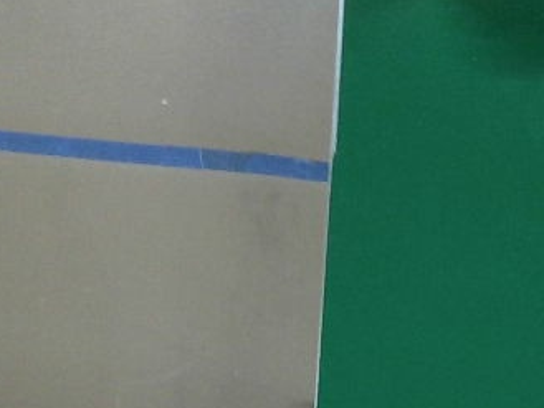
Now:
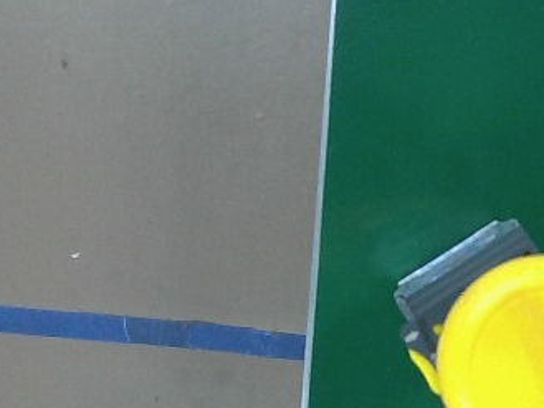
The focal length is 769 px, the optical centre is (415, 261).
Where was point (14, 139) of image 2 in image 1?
[119, 14]
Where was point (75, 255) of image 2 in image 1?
[164, 102]
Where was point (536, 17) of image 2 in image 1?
out of view
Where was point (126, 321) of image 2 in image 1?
[201, 152]
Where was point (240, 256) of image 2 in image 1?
[286, 101]
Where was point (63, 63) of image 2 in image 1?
out of view
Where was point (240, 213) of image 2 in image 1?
[285, 68]
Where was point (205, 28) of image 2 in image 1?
out of view
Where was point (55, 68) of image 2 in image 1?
out of view
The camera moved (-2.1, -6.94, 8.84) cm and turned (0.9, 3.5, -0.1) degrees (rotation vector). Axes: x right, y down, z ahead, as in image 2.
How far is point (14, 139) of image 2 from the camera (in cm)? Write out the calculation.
Same point in image 1: (119, 14)
Lens distortion: small
Corrected for the turn = (119, 14) rotated by (-0.9, -3.5, 0.1) degrees = (66, 20)
Disparity in y = 20 - 139 = -119 px
Pixels from centre = 20 - 261 = -241 px
Depth = (focal length * move down - pixels from centre * move ahead) / disparity = (769 * (-6.94) - (-241) * 8.84) / (-119) = (-5336.86 - (-2130.44)) / (-119) = -3206.42 / (-119) = 26.9 cm
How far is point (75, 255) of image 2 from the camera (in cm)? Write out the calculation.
Same point in image 1: (164, 102)
Lens distortion: small
Corrected for the turn = (164, 102) rotated by (-0.9, -3.5, 0.1) degrees = (112, 111)
Disparity in y = 111 - 255 = -144 px
Pixels from centre = 111 - 261 = -150 px
Depth = (focal length * move down - pixels from centre * move ahead) / disparity = (769 * (-6.94) - (-150) * 8.84) / (-144) = (-5336.86 - (-1326)) / (-144) = -4010.86 / (-144) = 27.9 cm
